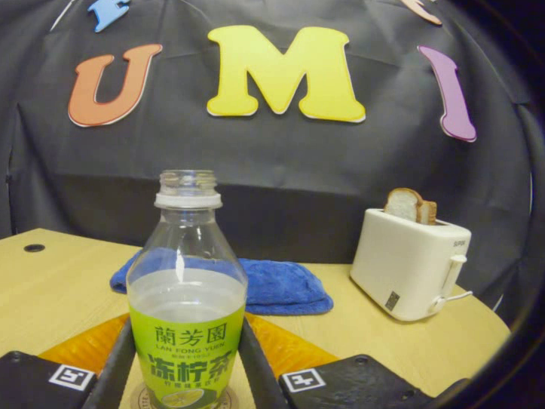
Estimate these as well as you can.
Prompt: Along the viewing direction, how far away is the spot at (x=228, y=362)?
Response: The depth of the spot at (x=228, y=362) is 11.1 cm.

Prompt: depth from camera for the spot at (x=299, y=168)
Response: The z-distance from the camera to the spot at (x=299, y=168) is 51.1 cm.

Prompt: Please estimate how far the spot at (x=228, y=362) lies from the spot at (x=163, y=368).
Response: In the real scene, the spot at (x=228, y=362) and the spot at (x=163, y=368) are separated by 3.7 cm, point to point.

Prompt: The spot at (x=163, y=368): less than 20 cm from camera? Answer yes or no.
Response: Yes.

